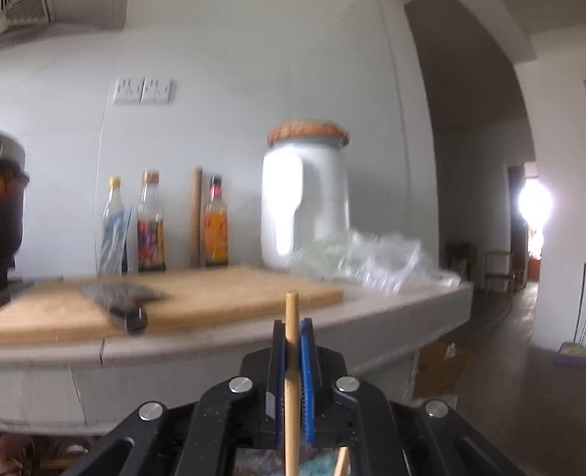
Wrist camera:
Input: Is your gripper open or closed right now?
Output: It is closed, with its fingers together around a thin wooden stick.
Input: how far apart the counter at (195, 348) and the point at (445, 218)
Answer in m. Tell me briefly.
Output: Roughly 4.601 meters in a straight line.
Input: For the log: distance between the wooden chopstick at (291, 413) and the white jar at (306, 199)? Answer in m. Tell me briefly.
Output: They're about 0.550 meters apart.
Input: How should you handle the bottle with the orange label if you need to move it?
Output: Grasp it firmly around the body and keep it upright so it doesn't tip or spill.
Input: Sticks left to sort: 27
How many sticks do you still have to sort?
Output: 27 sticks
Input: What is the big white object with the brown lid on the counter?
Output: A large jar
